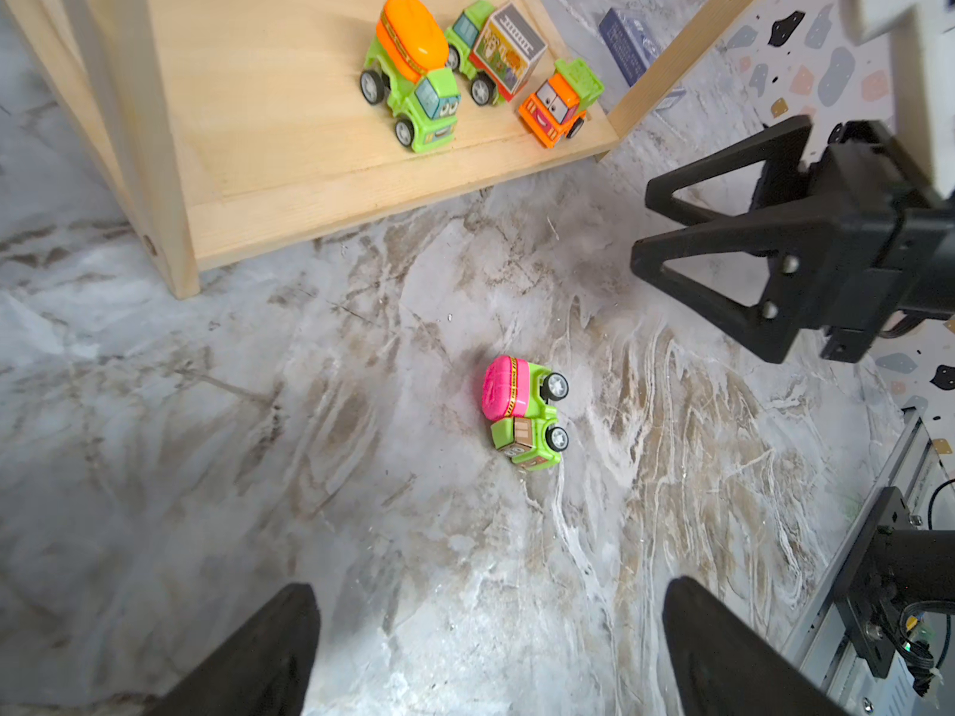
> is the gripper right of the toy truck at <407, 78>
yep
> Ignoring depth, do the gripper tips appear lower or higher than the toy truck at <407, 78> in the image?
lower
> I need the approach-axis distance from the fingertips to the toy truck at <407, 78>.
approximately 15.6 cm
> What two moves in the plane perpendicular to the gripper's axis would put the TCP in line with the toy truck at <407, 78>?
left 3.7 cm / up 11.7 cm
